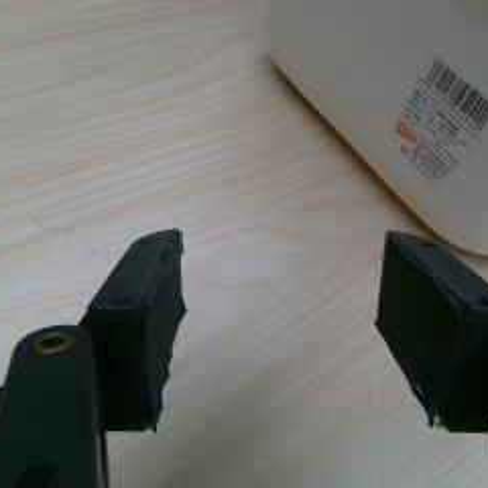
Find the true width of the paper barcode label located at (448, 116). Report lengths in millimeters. Probably around 27 millimeters.
